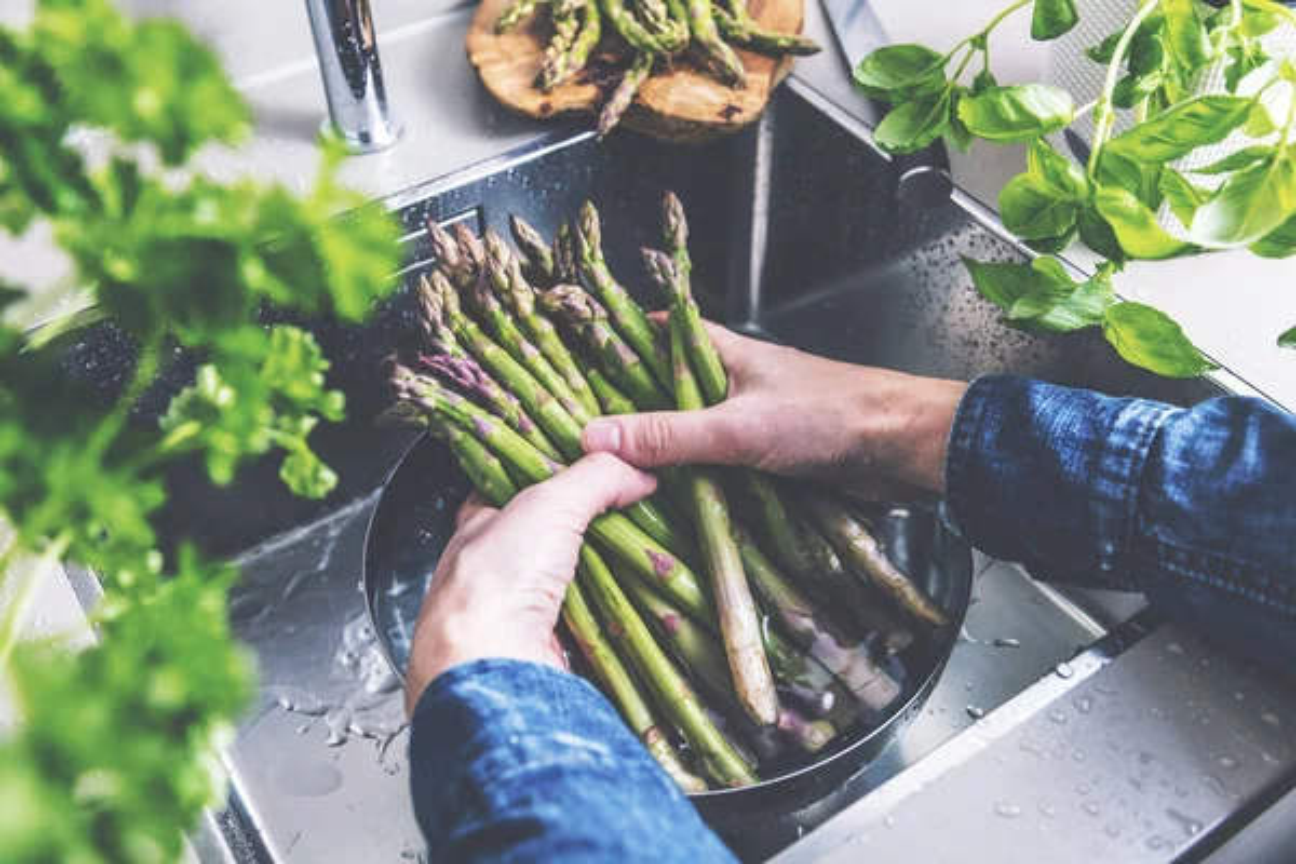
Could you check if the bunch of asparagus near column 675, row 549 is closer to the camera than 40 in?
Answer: Yep.
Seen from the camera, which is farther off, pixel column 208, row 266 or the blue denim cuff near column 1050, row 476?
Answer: The blue denim cuff near column 1050, row 476 is the more distant one.
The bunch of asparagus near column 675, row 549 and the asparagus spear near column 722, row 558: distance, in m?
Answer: Somewhere around 0.025 m.
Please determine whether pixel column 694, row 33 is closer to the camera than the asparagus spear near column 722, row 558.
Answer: Nope.
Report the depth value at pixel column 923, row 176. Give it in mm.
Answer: It's about 727 mm away.
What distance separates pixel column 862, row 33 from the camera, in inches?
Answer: That's 31.3 in.
